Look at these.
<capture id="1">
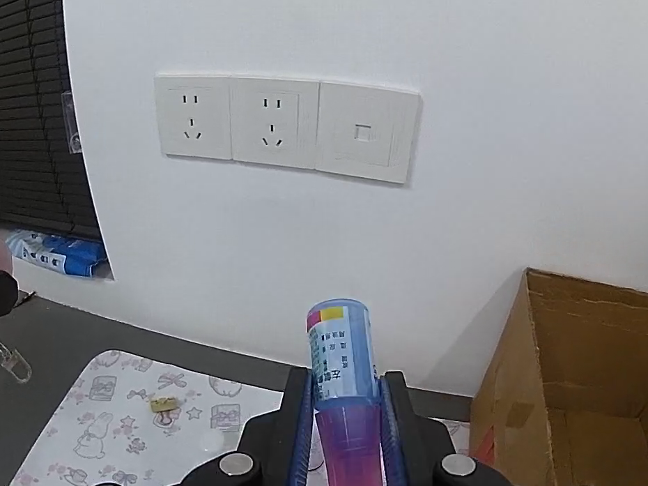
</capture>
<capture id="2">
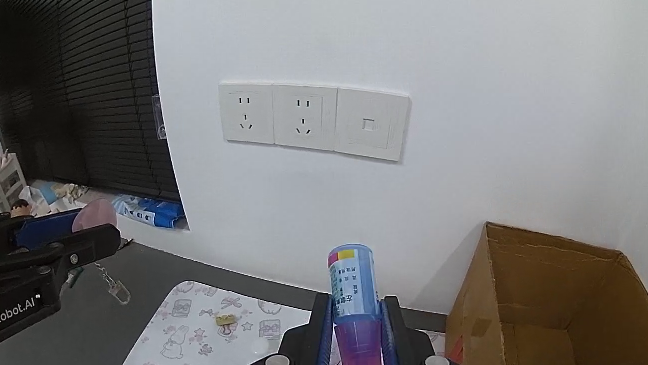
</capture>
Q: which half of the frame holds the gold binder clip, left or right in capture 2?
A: Left.
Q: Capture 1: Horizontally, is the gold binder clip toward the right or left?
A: Left.
